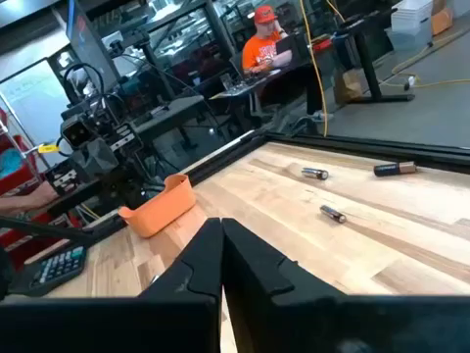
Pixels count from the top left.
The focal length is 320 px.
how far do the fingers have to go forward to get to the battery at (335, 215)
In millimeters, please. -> 265
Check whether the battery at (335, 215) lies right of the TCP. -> Yes
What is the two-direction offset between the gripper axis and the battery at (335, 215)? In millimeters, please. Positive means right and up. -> 168, -131
